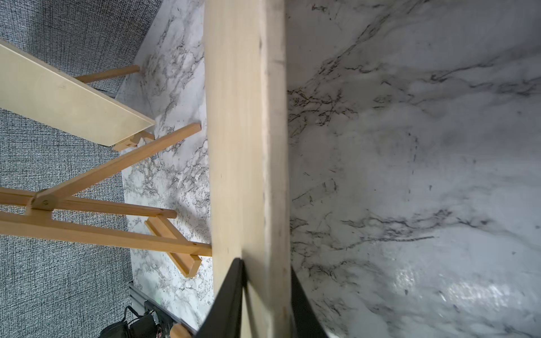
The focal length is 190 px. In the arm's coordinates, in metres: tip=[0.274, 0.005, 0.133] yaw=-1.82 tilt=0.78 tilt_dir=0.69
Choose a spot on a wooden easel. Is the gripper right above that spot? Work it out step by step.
Wooden easel: at (53, 196)
Spot straight below the gripper: (341, 214)
Offset right in the picture ≈ -0.250 m
Offset up in the picture ≈ 0.012 m
Picture right, in the arm's axes = (cos(yaw), sin(yaw)) = (cos(-1.82), sin(-1.82)) = (-0.247, -0.969)
Picture up, in the arm's axes = (-sin(yaw), cos(yaw)) = (0.969, -0.247)
Move = offset right * picture right + offset up * picture up = -0.250 * (-0.247, -0.969) + 0.012 * (0.969, -0.247) = (0.073, 0.239) m
Goal = tip + move = (0.274, 0.005) + (0.073, 0.239) = (0.347, 0.244) m
Distance to move = sqrt(0.073^2 + 0.239^2) = 0.250 m
Lined up (within 0.02 m)? 0.250 >= 0.02, so no
